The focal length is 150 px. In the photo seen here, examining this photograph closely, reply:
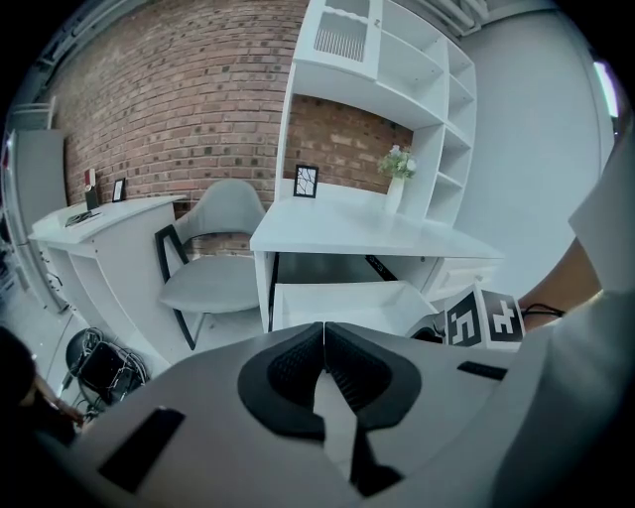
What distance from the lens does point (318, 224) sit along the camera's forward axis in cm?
28.8

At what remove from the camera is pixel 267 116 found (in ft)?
1.851

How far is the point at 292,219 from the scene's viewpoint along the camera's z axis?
29.6cm

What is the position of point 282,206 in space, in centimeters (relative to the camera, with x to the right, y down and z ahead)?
(-10.8, -12.8, 41.4)

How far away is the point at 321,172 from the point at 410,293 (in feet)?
2.319

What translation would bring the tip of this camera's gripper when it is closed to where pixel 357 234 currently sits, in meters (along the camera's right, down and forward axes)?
(0.060, -0.083, 0.153)

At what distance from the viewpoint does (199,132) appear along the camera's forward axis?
51.2cm

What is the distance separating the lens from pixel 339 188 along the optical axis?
734mm

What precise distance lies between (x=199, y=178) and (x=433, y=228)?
113.1 centimetres

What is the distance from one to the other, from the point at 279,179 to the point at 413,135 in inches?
36.23

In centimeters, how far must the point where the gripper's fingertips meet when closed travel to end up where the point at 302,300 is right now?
21.2

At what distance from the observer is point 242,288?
1.750 feet

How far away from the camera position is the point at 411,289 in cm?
34.2

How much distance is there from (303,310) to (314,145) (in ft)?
2.510

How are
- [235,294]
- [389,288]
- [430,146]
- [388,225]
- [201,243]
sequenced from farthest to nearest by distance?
[201,243] > [430,146] > [235,294] > [388,225] > [389,288]

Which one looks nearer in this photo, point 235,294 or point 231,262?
point 235,294

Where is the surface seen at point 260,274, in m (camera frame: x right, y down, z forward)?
(-0.097, 0.038, 0.232)

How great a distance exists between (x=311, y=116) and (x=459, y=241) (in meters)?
0.863

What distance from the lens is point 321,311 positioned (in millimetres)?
333

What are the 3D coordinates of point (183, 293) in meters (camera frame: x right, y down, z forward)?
(-0.508, 0.156, 0.431)

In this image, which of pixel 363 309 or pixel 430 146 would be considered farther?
pixel 430 146

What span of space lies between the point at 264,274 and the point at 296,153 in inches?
27.59

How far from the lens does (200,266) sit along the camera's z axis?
59.1 centimetres

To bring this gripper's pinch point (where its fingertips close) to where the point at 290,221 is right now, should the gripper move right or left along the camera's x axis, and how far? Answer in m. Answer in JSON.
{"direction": "left", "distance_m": 0.065}

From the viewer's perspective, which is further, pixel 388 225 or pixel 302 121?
pixel 302 121

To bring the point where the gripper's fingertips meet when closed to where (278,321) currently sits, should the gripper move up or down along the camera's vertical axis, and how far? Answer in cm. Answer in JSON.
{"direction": "down", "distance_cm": 5.5}

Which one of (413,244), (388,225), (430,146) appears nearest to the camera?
(413,244)
